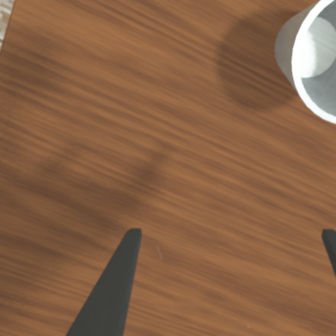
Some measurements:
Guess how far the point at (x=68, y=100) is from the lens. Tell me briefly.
The point at (x=68, y=100) sits 26.1 centimeters from the camera.
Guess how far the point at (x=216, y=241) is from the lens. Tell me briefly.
The point at (x=216, y=241) sits 29.7 centimeters from the camera.
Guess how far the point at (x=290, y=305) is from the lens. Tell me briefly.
The point at (x=290, y=305) sits 31.7 centimeters from the camera.
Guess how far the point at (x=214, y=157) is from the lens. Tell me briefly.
The point at (x=214, y=157) sits 26.9 centimeters from the camera.
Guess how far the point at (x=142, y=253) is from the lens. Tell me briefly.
The point at (x=142, y=253) sits 30.6 centimeters from the camera.
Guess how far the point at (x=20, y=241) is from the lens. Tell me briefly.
The point at (x=20, y=241) sits 30.8 centimeters from the camera.
